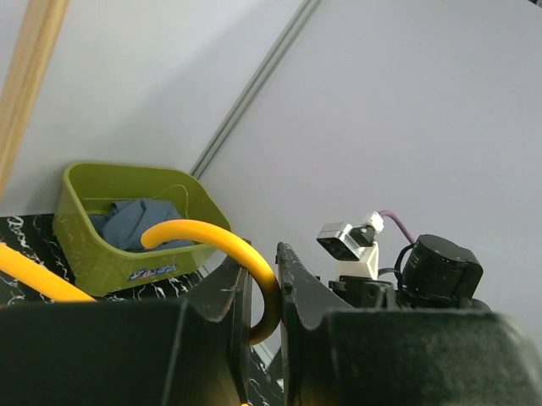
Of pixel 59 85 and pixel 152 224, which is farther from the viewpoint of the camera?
pixel 152 224

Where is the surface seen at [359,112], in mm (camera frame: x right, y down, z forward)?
(208, -224, 784)

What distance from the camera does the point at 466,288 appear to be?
348 millimetres

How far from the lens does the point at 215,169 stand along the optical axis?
1.02 metres

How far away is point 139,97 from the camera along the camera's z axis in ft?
2.35

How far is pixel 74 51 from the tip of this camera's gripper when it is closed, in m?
0.60

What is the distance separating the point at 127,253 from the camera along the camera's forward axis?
0.62m

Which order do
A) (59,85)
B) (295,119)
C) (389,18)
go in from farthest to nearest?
(295,119)
(389,18)
(59,85)

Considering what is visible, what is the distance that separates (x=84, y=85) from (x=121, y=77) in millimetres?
72

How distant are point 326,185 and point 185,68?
17.03 inches

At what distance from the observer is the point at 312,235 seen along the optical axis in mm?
863

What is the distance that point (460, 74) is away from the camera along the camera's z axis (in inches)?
26.53

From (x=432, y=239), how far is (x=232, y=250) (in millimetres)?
321

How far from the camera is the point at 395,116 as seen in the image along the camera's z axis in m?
0.74

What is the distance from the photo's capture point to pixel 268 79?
0.91 m

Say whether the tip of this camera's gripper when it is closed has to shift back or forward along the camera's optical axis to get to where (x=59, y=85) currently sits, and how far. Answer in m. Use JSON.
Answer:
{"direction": "forward", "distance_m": 0.433}

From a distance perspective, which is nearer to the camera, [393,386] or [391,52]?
[393,386]

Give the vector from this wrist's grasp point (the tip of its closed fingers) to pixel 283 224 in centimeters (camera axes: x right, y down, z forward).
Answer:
(3.2, 3.1, 75.7)

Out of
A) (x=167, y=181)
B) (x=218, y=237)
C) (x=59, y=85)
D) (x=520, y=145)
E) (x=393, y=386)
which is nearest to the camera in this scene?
(x=393, y=386)

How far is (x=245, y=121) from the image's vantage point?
0.95 m

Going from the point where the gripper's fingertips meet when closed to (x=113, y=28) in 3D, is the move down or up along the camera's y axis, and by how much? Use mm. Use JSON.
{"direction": "up", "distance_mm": 331}

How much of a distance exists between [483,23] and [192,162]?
795mm

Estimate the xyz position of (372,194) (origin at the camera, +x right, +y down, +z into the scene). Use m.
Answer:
(0.236, -0.028, 0.779)

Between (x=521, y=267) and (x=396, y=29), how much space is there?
565mm

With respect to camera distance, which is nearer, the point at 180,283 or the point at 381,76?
the point at 381,76

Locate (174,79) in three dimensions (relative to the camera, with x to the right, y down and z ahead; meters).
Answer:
(-0.221, -0.287, 0.740)

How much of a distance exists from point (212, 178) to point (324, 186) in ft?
1.23
